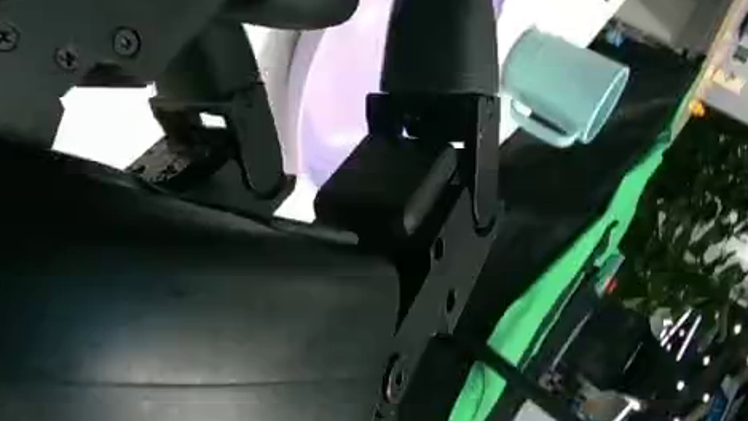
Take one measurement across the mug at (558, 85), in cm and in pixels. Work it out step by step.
Actual size ≈ 8.9 cm
Edge pixels: (536, 136), (577, 46)
Size in pixels = √((577 - 536)² + (136 - 46)²) = 99 px
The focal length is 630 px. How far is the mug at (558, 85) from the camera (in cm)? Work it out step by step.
Depth = focal length · actual size / size in pixels = 630 · 8.9 / 99 = 56.6 cm
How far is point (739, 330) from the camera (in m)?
4.83
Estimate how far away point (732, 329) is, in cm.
480.2
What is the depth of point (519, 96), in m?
0.58
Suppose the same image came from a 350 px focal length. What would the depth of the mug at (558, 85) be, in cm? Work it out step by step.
Depth = focal length · actual size / size in pixels = 350 · 8.9 / 99 = 31.5 cm
